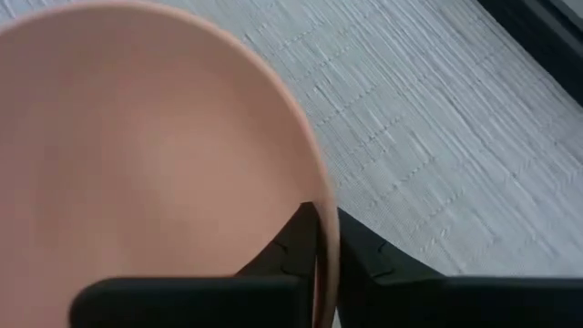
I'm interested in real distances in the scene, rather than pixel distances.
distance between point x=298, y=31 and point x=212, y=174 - 18.6 cm
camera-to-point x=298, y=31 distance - 26.9 cm
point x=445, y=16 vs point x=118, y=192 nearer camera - Point x=118, y=192
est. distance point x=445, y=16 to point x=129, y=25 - 25.8 cm
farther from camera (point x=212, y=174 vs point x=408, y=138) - Point x=408, y=138
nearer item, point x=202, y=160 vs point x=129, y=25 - Point x=129, y=25
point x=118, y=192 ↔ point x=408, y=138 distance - 19.7 cm
